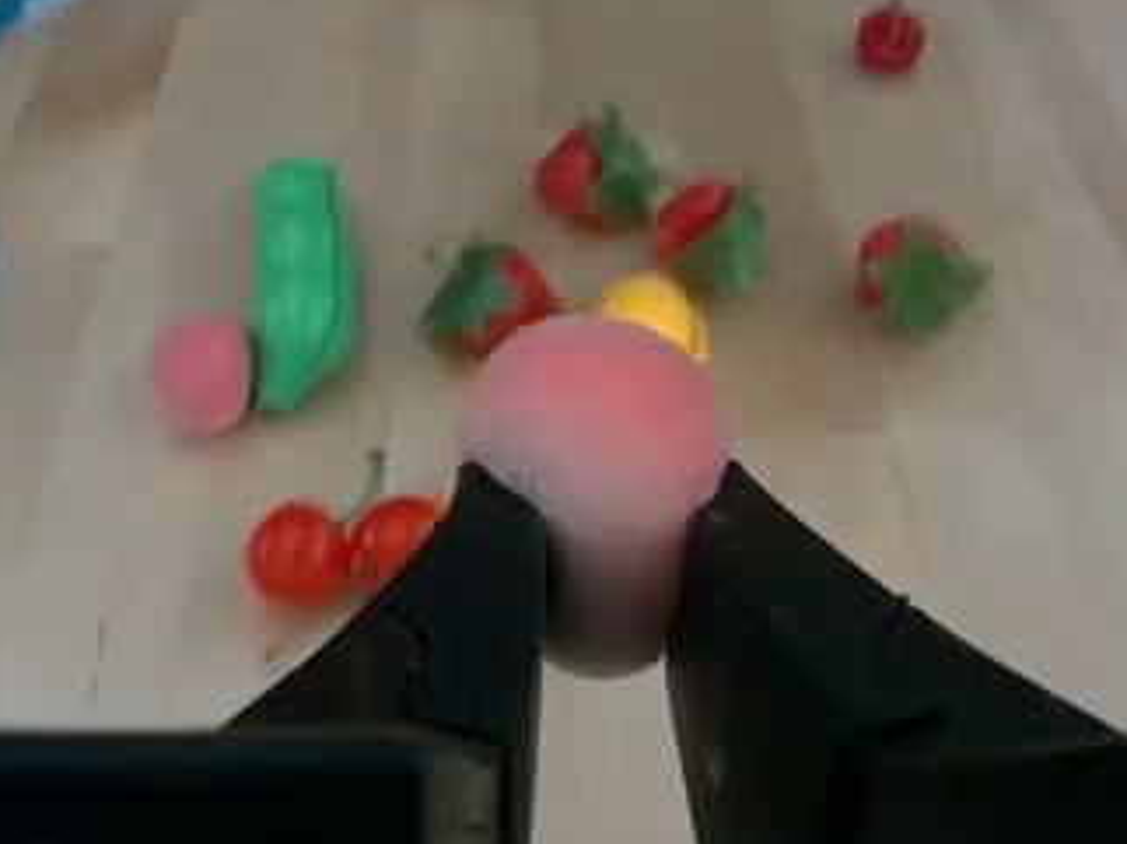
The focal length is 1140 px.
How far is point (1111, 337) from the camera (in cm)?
34.4
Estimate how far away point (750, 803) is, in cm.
7.6
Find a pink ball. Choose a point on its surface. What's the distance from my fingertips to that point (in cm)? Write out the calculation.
Where the fingertips would meet: at (605, 522), depth ≈ 11.0 cm
Pink ball: at (586, 418), depth ≈ 9.3 cm
Forward = object depth − fingertip depth = 9.3 − 11.0 = -1.7 cm
Right of the fingertips ≈ -0.3 cm
Down from the fingertips ≈ -1.1 cm
Straight-line distance = √(forward² + right² + down²) = √((-1.7)² + (-0.3)² + (-1.1)²) = 2.0 cm
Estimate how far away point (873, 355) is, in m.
0.338
